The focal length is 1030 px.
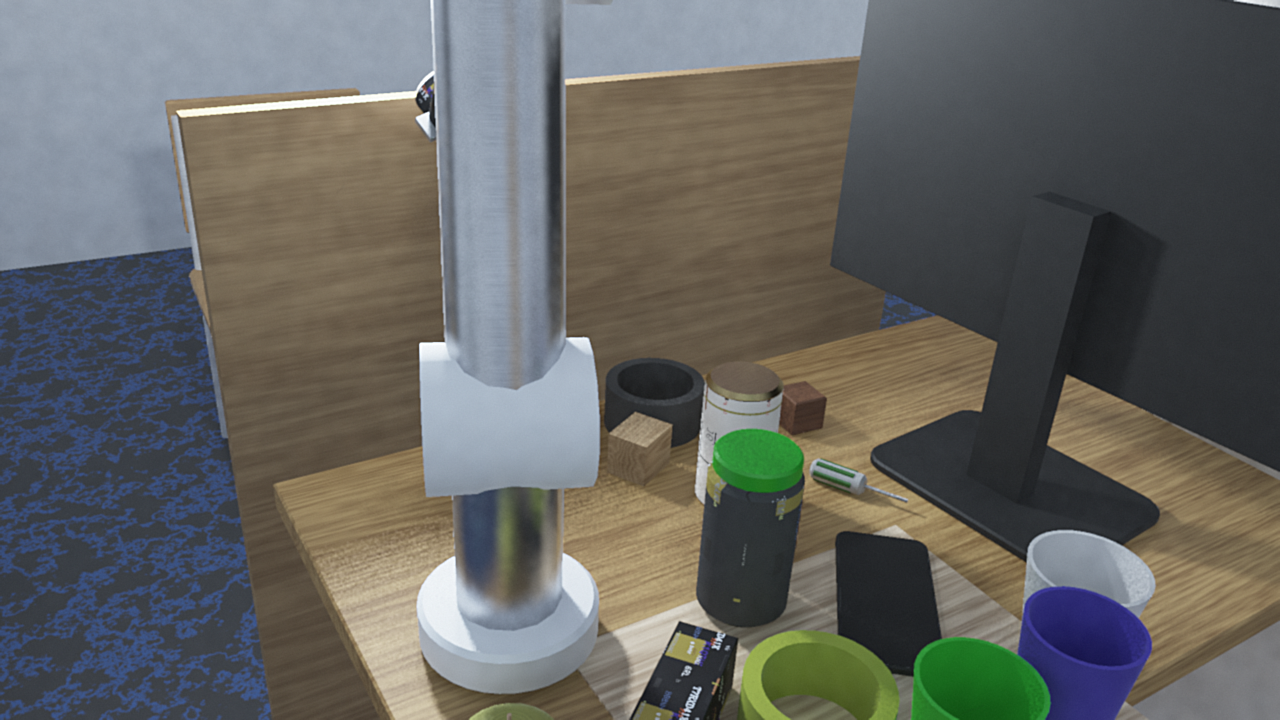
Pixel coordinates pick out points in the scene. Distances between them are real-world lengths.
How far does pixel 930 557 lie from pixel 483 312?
0.459 m

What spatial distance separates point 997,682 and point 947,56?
1.748 ft

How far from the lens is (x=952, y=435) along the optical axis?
3.353 ft

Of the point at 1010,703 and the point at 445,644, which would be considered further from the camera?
the point at 445,644

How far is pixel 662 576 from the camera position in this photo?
2.704 feet

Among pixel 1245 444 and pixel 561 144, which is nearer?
pixel 561 144

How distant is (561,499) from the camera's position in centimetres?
69.5

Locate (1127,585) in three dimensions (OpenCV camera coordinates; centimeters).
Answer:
(34.7, 16.0, 73.5)

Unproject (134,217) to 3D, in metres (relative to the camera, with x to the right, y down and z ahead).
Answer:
(-1.753, -0.494, 3.583)

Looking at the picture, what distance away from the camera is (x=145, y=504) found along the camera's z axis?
92.87 inches

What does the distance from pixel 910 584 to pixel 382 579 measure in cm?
41.4

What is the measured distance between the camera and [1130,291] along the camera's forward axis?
2.676 ft

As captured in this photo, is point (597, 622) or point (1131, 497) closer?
point (597, 622)

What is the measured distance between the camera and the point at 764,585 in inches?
29.48

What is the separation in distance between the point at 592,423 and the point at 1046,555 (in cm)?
36.3

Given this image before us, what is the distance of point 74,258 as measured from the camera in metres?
3.547

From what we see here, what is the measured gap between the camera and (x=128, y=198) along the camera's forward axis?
354.7cm
